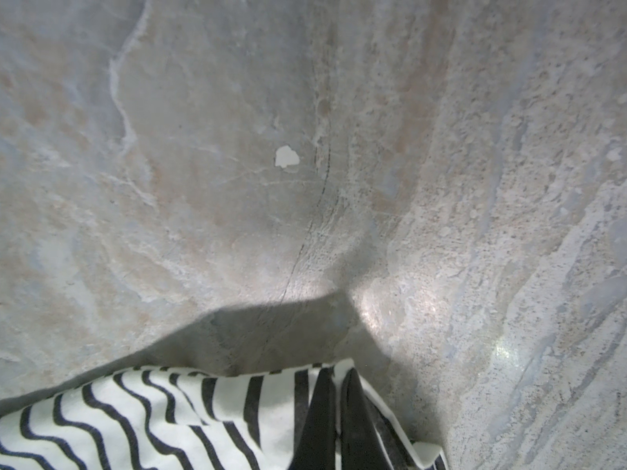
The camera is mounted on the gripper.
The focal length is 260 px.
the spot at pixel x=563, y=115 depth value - 0.082 metres
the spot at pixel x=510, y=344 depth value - 0.113 metres
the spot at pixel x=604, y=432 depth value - 0.126 metres
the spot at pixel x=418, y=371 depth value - 0.122 metres
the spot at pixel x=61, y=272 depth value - 0.119 metres
